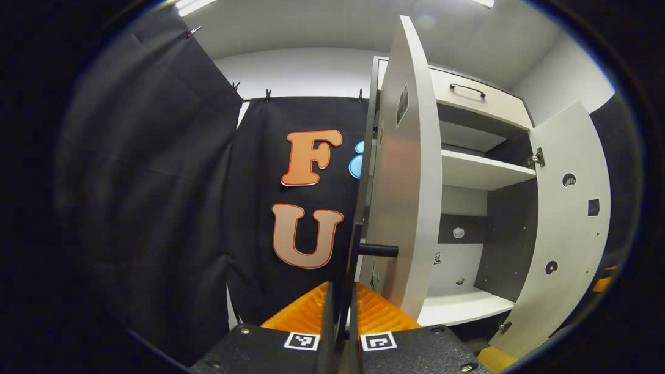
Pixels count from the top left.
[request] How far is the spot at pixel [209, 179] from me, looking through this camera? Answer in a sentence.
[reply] Along the camera's viewing axis, the spot at pixel [209, 179] is 75.2 cm out.
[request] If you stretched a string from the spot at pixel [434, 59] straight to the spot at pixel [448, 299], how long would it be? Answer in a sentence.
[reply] The segment joining the spot at pixel [434, 59] and the spot at pixel [448, 299] has a length of 230.0 cm.
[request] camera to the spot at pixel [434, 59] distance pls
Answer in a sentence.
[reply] From the viewpoint of this photo, the spot at pixel [434, 59] is 143.9 cm away.
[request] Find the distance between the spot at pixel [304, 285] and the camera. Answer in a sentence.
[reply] The estimated depth of the spot at pixel [304, 285] from the camera is 74.8 cm.
